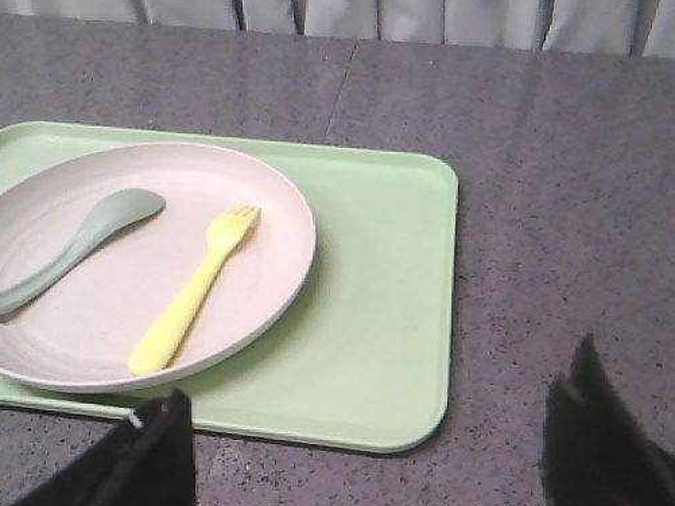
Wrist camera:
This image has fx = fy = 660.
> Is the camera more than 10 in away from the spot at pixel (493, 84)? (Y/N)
Y.
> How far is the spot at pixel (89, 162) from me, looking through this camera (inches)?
19.3 in.
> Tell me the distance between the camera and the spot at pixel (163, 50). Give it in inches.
27.4 in.
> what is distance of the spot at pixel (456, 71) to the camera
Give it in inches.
26.0 in.
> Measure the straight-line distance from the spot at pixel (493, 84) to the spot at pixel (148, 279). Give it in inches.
15.3 in.
